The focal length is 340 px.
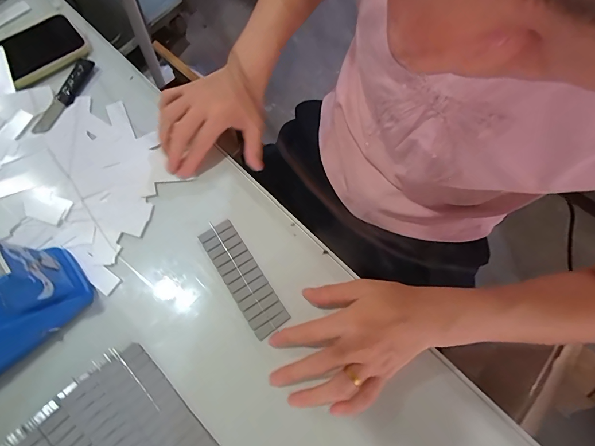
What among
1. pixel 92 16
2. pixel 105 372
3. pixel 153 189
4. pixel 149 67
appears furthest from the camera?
pixel 149 67

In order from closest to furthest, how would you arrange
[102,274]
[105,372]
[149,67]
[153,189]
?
[105,372], [102,274], [153,189], [149,67]

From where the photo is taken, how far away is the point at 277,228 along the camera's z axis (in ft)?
1.231

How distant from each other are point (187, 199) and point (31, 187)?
18.0 cm

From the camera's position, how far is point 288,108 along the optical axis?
23.07 inches

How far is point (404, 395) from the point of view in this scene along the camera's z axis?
0.334m

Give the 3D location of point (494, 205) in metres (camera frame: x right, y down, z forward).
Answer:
(0.228, -0.021, 0.419)

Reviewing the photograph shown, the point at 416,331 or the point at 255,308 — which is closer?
the point at 416,331

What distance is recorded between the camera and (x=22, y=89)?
0.395 metres

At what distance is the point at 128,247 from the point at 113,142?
0.453 feet

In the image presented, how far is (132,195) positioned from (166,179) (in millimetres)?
42

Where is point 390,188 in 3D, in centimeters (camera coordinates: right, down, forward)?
(11.2, -4.3, 42.6)

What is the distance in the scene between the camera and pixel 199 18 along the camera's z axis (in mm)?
1458

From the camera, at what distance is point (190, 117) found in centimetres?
36.1

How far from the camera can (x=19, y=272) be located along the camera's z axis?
0.254 metres

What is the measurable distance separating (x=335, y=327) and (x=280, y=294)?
70 millimetres

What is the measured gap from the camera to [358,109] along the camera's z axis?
408mm

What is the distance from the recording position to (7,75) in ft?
1.285

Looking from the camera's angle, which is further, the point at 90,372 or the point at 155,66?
the point at 155,66

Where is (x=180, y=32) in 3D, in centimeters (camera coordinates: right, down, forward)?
(-55.0, -88.9, 152.6)

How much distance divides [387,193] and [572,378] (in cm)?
58.7

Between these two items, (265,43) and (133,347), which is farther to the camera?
(265,43)

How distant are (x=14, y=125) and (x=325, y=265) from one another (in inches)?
16.18
